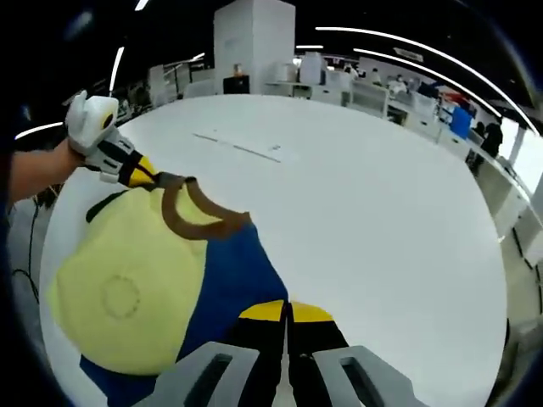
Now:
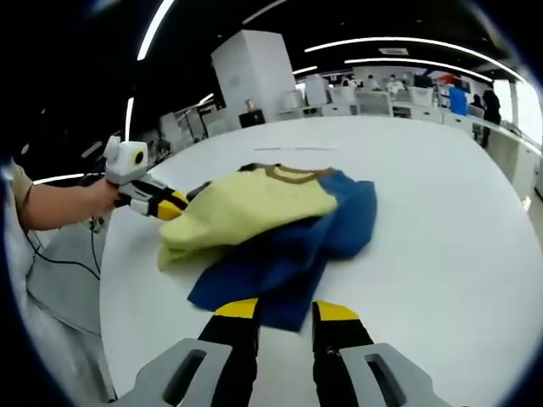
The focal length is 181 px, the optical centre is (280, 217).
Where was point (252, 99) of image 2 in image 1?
[241, 64]
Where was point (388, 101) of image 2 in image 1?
[385, 98]
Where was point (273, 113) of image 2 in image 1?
[260, 82]
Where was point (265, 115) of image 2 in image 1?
[251, 83]
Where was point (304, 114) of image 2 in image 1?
[292, 90]
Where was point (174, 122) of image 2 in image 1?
[162, 75]
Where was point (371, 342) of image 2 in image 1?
on the gripper
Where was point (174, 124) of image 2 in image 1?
[161, 77]
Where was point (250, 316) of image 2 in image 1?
on the gripper
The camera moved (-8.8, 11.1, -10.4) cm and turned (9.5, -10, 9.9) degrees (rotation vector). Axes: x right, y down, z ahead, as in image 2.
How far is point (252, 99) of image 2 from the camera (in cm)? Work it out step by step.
Match in image 1: (241, 64)
Lens distortion: too large to triangulate
Estimated depth ≈ 253.9 cm
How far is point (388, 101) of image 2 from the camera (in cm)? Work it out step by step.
Match in image 1: (385, 98)
Lens distortion: too large to triangulate
Estimated depth ≈ 141.2 cm
